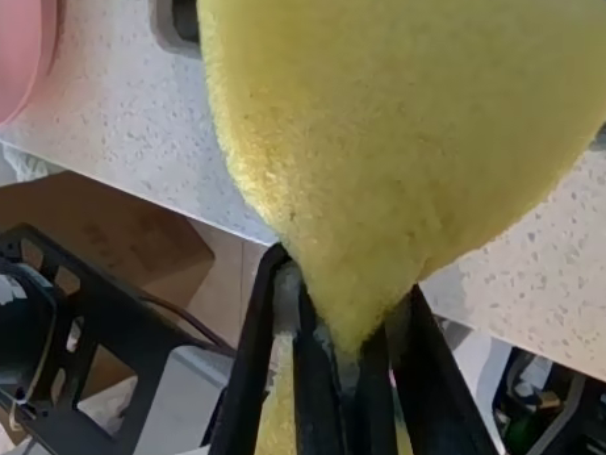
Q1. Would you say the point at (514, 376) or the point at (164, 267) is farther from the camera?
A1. The point at (164, 267) is the farther one.

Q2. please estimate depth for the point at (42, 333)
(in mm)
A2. The depth is 650 millimetres.

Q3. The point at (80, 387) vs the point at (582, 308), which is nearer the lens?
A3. Closer: the point at (582, 308)

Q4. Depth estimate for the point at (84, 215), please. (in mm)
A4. Its depth is about 1703 millimetres.

